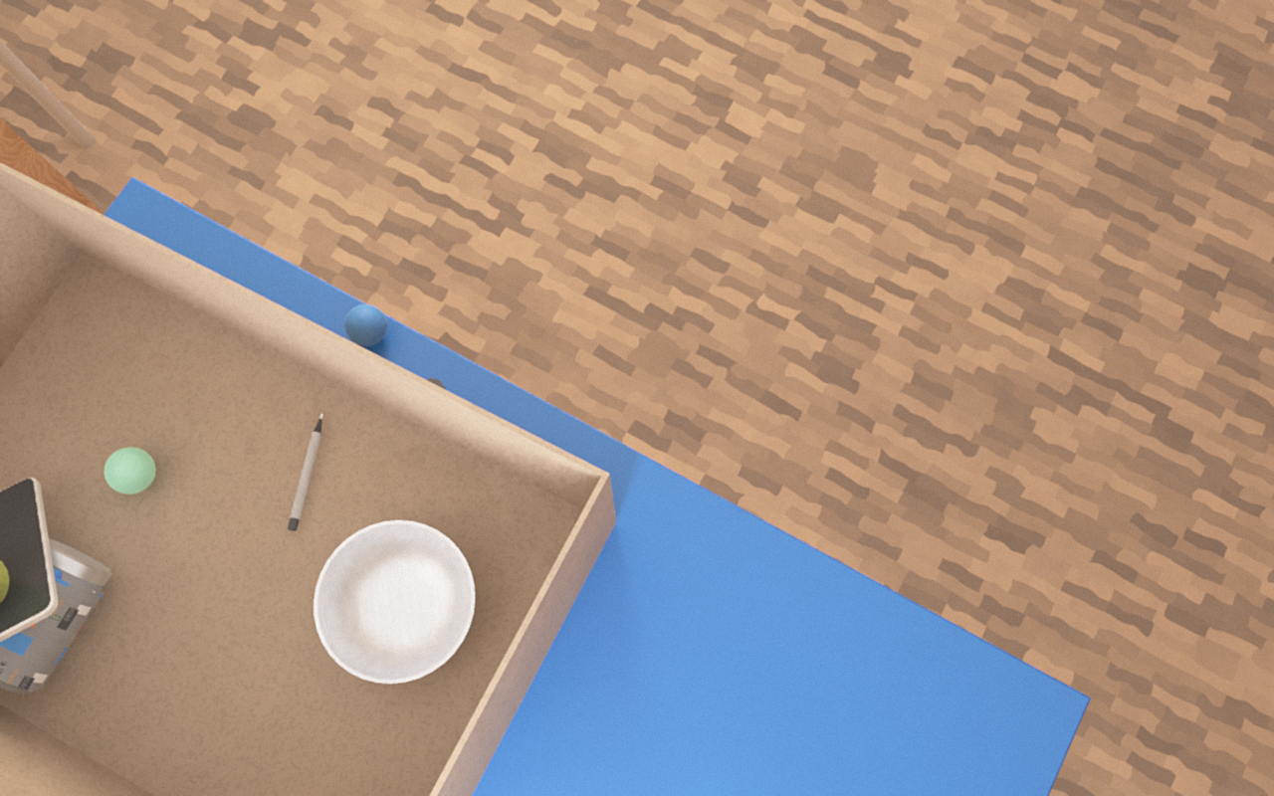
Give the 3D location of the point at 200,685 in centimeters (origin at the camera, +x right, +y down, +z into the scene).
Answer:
(-38.8, 25.5, 97.6)

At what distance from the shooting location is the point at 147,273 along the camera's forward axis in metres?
1.004

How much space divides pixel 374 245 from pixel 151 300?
3.168ft

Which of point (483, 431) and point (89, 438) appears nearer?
point (483, 431)

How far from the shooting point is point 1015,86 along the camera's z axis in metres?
2.106

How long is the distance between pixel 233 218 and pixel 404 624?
4.263ft

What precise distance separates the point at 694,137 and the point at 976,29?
1.974 feet

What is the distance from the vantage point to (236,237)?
109.6 centimetres

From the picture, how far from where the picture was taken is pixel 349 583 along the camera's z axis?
3.235 ft

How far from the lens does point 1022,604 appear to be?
1.840m

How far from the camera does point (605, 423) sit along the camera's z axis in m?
1.928

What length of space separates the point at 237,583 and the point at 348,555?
0.113m

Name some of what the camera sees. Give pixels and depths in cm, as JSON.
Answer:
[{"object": "jar", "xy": [57, 630], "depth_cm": 93.7}, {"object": "bowl", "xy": [394, 601], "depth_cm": 99.1}]

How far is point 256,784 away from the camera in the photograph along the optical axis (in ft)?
3.126

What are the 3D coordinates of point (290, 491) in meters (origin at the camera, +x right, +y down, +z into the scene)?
(-0.323, 0.087, 1.023)

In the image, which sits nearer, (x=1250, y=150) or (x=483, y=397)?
(x=483, y=397)

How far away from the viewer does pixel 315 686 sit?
0.975 m
